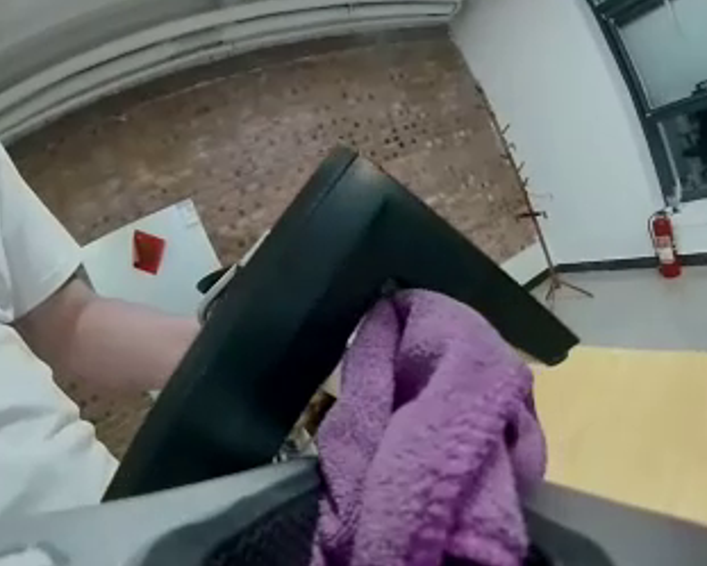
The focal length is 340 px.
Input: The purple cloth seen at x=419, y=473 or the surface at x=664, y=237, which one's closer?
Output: The purple cloth seen at x=419, y=473 is nearer the lens.
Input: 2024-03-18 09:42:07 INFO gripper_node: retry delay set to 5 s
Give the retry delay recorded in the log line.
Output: 5 s
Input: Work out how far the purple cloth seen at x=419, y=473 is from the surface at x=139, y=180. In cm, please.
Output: ~212 centimetres
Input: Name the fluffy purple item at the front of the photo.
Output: It is a purple cloth, like a towel.
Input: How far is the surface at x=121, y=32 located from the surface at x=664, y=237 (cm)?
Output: approx 343 centimetres
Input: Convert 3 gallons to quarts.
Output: 12 quarts
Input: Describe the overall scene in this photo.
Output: A gripper holds a piece of fabric against a dark, angular object in an indoor room, with a person's bare arm and white clothing at the left. Behind them are a brown speckled surface, white walls, a thin stand with hooks and a window.
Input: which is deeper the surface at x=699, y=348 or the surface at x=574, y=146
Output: The surface at x=574, y=146, I'd say.
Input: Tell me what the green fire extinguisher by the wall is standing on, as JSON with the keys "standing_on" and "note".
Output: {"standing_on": "the floor", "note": "The fire extinguisher is red, not green."}
